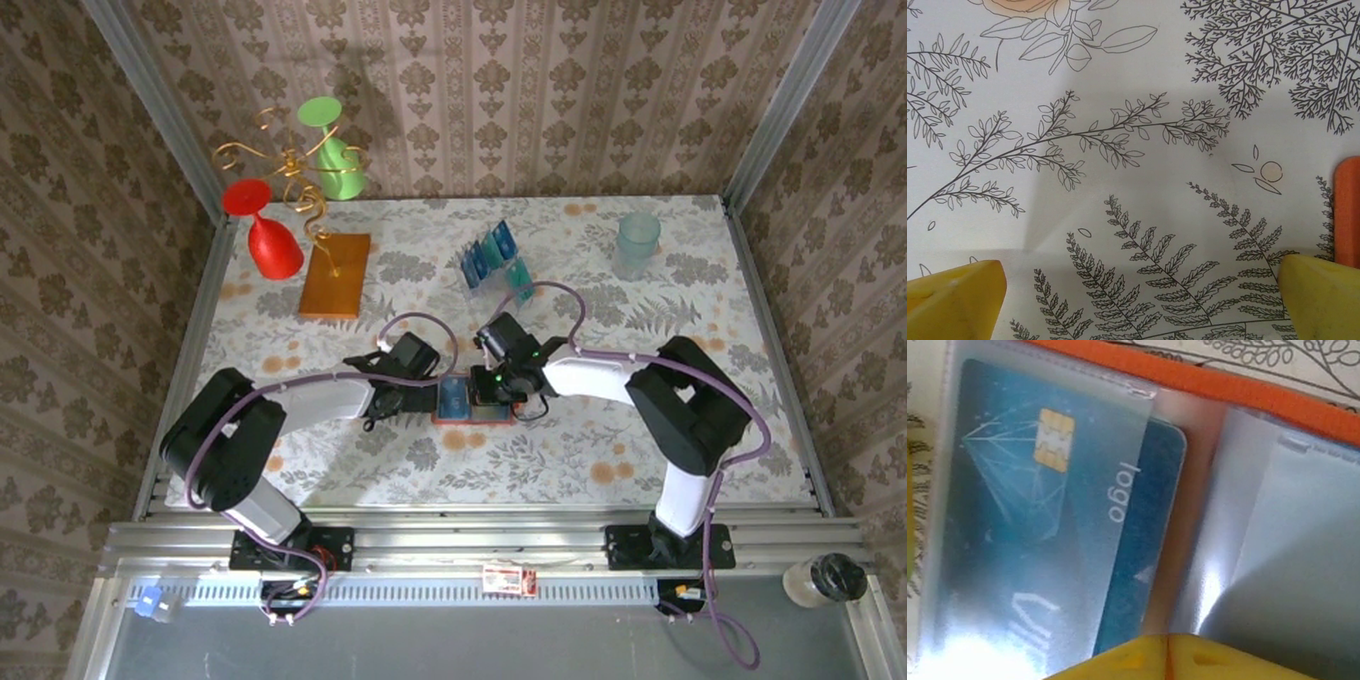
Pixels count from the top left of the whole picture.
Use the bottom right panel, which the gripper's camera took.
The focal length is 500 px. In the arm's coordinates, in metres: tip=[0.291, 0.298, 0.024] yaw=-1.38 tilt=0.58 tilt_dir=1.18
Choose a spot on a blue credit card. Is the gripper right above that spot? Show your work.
Blue credit card: pixel (1024, 507)
Where the gripper would land: (1189, 638)
Offset right in the image: about -0.039 m
Offset up in the image: about 0.025 m
Image right, in the arm's axes = (cos(yaw), sin(yaw)) = (cos(-1.38), sin(-1.38)) = (0.190, -0.982)
Image up, in the arm's axes = (-sin(yaw), cos(yaw)) = (0.982, 0.190)
Move = offset right * image right + offset up * image up = -0.039 * (0.190, -0.982) + 0.025 * (0.982, 0.190) = (0.017, 0.043) m
Target = tip + move = (0.291, 0.298) + (0.017, 0.043) = (0.308, 0.341) m
Length of the move = sqrt(0.017^2 + 0.043^2) = 0.046 m
Lined up (within 0.02 m)? 0.046 >= 0.02, so no
